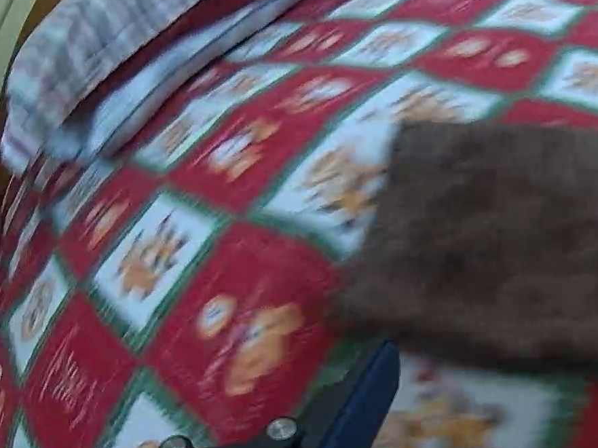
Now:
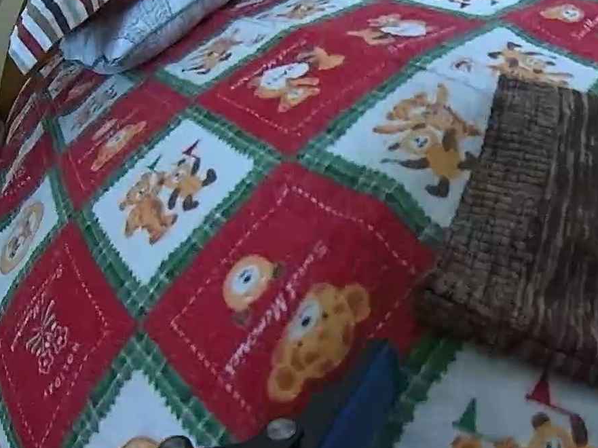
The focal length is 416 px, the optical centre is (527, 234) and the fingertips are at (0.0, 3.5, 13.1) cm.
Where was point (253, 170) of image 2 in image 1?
[213, 231]
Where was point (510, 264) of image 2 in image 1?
[398, 275]
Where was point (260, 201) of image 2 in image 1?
[219, 254]
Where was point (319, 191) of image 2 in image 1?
[262, 240]
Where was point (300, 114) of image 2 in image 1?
[245, 180]
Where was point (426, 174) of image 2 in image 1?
[341, 213]
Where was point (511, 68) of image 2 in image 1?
[414, 111]
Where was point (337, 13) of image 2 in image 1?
[272, 85]
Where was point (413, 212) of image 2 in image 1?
[330, 245]
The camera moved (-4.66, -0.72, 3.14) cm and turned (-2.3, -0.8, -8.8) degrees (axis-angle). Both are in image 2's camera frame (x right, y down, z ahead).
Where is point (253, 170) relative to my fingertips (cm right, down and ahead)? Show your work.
In image 1: (213, 231)
Lens distortion: too large to triangulate
Depth by eye ≈ 14.5 cm
Right of the camera ≈ -11.4 cm
Down from the camera ≈ -2.7 cm
From the fingertips = (right, down, depth) - fingertips = (-11.4, -2.7, 14.5) - (0.0, 3.5, 13.1) = (-11.4, -6.2, 1.4) cm
Between the fingers? no
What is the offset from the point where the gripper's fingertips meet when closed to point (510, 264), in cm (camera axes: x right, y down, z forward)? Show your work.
In image 1: (398, 275)
Lens distortion: small
With the camera's turn undone = (398, 275) rotated by (2.3, 0.8, 8.8) degrees = (401, 239)
Disparity in x = 401 - 510 = -109 px
Pixels from centre = 401 - 527 = -126 px
Depth = (focal length × move right - pixels from centre × move ahead) / disparity = (416 × (-4.66) - (-126) × 3.14) / (-109) = (-1938.56 - (-395.64)) / (-109) = -1542.92 / (-109) = 14.2 cm
Right of the camera = (x - centre x) × depth / focal length = (510 - 527) × 14.2 / 416 = -0.6 cm
Down from the camera = (y - centre y) × depth / focal length = (264 - 234) × 14.2 / 416 = 1.0 cm
From the fingertips = (right, down, depth) - fingertips = (-0.6, 1.0, 14.2) - (0.0, 3.5, 13.1) = (-0.6, -2.5, 1.1) cm
Between the fingers? no
